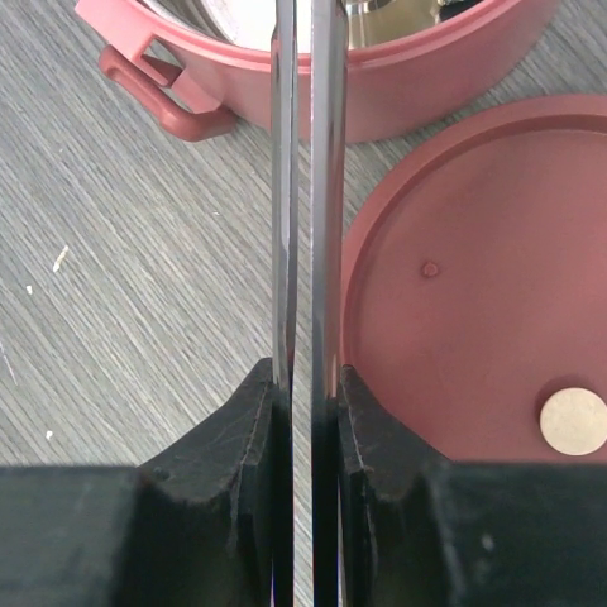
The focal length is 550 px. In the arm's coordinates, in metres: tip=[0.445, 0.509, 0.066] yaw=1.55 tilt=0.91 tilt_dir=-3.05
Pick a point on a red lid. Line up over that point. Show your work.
Red lid: pixel (582, 252)
Going straight down, the gripper lands at: (323, 365)
Error right in the image ≈ 0.083 m
Error up in the image ≈ 0.037 m
Image right, in the arm's axes = (cos(yaw), sin(yaw)) = (cos(1.55), sin(1.55)) = (0.021, 1.000)
Image up, in the arm's axes = (-sin(yaw), cos(yaw)) = (-1.000, 0.021)
Move = error right * image right + error up * image up = 0.083 * (0.021, 1.000) + 0.037 * (-1.000, 0.021) = (-0.035, 0.084) m
Goal = tip + move = (0.445, 0.509) + (-0.035, 0.084) = (0.410, 0.593) m
Distance to move = sqrt((-0.035)^2 + 0.084^2) = 0.091 m
Lined up before the move (within 0.02 m)? 0.091 >= 0.02, so no
